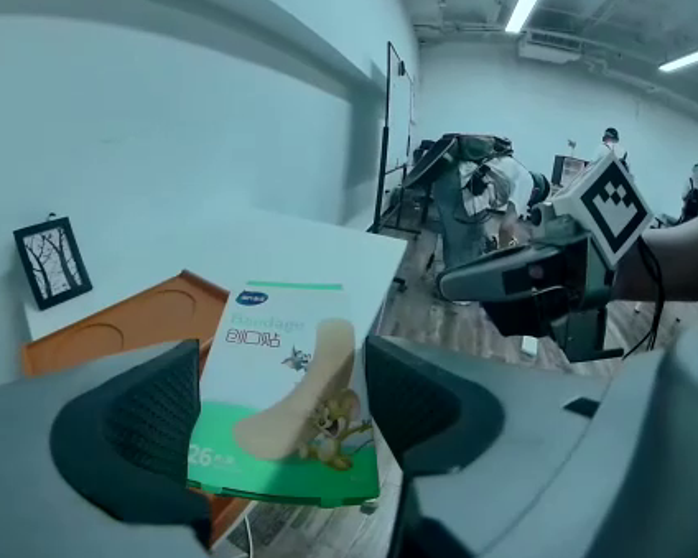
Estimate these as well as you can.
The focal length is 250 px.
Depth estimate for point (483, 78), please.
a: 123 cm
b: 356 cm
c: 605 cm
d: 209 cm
b: 356 cm

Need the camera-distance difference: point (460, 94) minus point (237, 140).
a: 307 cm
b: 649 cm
a: 307 cm

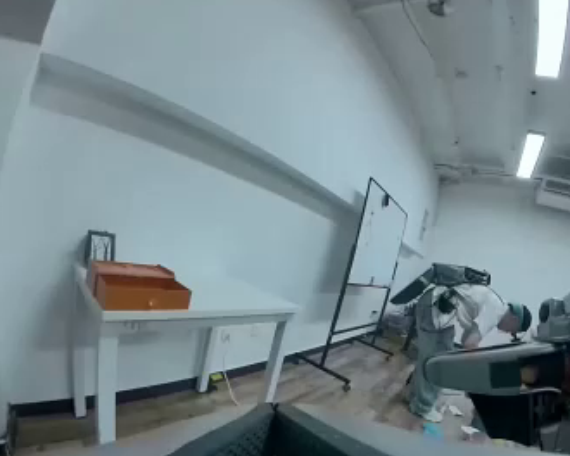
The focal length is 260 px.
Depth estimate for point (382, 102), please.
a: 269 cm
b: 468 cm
a: 269 cm

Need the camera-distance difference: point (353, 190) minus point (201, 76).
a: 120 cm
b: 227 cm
a: 120 cm

